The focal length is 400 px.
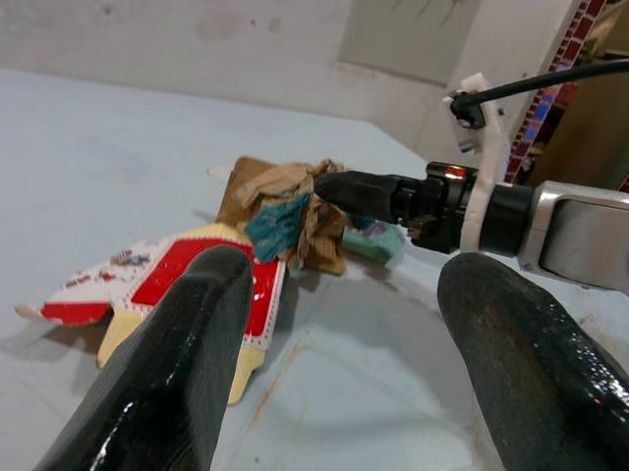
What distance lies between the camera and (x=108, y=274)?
0.757 ft

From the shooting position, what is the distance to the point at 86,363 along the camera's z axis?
0.19 metres

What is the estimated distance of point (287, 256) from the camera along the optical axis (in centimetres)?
27.5

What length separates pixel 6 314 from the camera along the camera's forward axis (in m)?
0.20

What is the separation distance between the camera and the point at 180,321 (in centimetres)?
6.5

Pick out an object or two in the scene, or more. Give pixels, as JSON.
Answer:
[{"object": "glossy red wrapper", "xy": [170, 273]}]

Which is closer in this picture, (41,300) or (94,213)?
(41,300)

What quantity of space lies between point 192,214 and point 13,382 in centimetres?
18.7

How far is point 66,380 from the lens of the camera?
0.591 feet

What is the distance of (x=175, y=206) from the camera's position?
1.135 ft

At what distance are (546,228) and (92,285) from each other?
260 mm

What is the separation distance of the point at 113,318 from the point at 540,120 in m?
1.11

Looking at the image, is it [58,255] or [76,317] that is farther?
[58,255]

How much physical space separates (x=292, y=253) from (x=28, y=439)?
173 mm

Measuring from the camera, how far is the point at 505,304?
75 mm

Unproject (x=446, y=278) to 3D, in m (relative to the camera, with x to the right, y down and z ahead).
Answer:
(0.033, 0.012, 0.104)

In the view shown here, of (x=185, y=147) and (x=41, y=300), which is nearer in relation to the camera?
(x=41, y=300)

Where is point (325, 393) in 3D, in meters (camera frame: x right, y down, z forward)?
(0.004, 0.085, 0.209)
